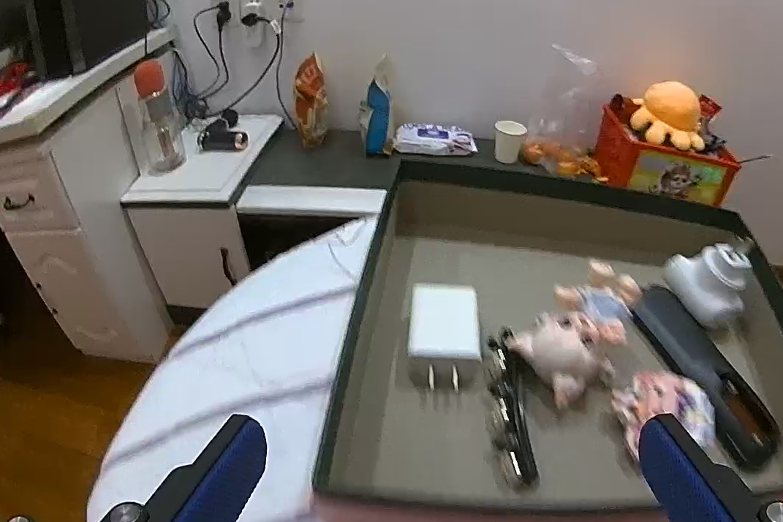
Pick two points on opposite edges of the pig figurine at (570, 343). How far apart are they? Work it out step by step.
True size ~ 4.4 cm
Edge pixels: (550, 313), (595, 378)
Apparent size = sqrt((595 - 550)**2 + (378 - 313)**2) = 79 px
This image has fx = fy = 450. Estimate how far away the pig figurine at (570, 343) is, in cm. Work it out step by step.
Depth = focal length * true size / apparent size = 450 * 4.4 / 79 = 25.1 cm
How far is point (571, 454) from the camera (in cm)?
22.4
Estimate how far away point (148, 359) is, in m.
1.004
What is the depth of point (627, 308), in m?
0.247
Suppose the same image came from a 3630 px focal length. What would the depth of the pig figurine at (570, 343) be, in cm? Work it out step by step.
Depth = focal length * true size / apparent size = 3630 * 4.4 / 79 = 202.2 cm
